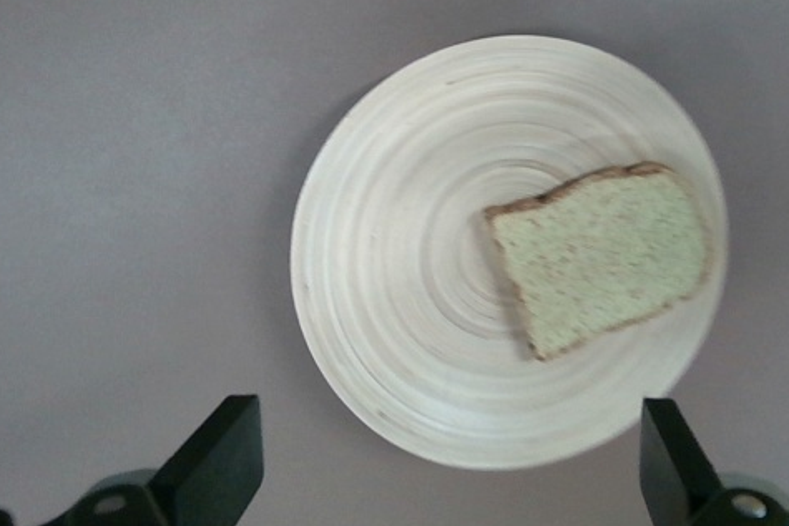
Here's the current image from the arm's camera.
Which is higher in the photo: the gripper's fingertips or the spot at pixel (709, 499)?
The gripper's fingertips.
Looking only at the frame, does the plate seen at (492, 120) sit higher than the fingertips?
Yes.
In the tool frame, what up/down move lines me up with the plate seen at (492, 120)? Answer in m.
Up 0.087 m.
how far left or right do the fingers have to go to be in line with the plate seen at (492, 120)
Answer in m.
Right 0.010 m.
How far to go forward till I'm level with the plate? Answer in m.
0.283 m.
